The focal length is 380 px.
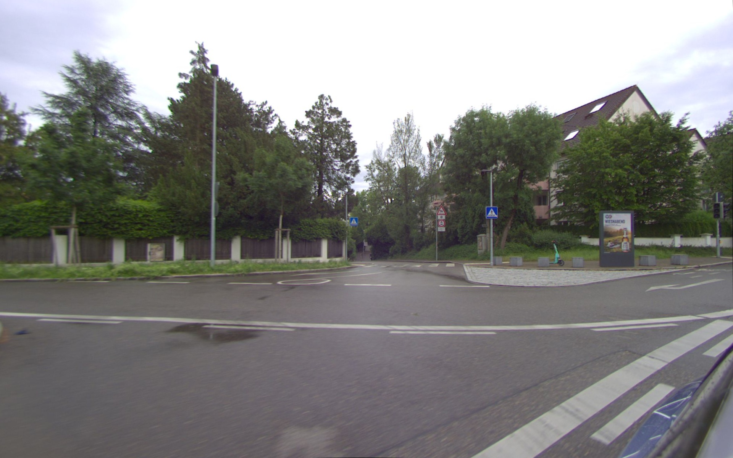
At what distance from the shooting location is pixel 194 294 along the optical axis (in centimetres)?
950

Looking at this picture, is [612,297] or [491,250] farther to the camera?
[491,250]

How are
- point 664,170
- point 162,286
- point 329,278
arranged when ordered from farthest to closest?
1. point 664,170
2. point 329,278
3. point 162,286

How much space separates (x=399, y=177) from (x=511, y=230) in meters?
22.7

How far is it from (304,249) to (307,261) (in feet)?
12.3

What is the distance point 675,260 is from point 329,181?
20.1 meters

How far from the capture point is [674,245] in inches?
969

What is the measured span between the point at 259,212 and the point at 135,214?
619cm

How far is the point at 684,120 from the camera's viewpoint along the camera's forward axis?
24.2 m

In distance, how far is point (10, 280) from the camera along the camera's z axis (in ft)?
43.5

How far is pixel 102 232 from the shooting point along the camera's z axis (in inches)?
754

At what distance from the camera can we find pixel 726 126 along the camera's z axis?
25996mm

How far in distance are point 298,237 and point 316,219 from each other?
182 cm

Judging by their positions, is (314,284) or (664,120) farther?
(664,120)

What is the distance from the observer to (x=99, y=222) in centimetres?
1914

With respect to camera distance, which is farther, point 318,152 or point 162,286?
point 318,152

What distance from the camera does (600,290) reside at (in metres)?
9.74

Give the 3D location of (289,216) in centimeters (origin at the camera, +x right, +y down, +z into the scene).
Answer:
(-437, -49, 2297)

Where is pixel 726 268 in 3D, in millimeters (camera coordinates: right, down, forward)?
(14864, 1714, 15445)

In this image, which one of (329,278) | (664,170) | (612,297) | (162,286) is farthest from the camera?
(664,170)

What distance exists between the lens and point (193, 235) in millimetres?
21315

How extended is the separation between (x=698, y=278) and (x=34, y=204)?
27402 millimetres

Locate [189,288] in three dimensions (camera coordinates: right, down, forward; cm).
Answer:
(-482, 173, 1058)
